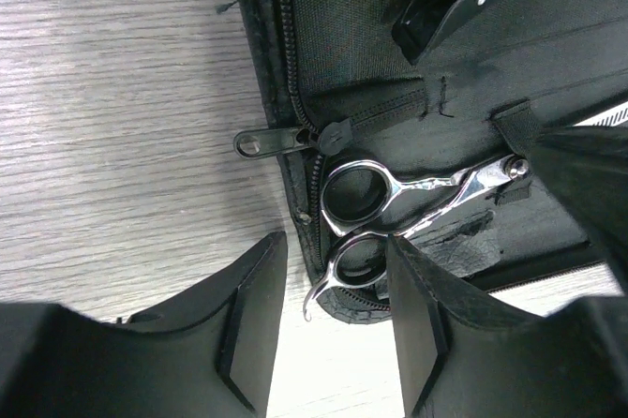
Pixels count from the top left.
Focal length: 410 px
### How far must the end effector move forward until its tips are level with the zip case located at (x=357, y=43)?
~2.7 centimetres.

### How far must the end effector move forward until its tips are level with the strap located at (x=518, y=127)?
~3.0 centimetres.

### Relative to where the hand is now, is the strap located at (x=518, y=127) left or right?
Right.

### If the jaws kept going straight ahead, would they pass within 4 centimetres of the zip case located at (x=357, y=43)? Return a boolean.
False

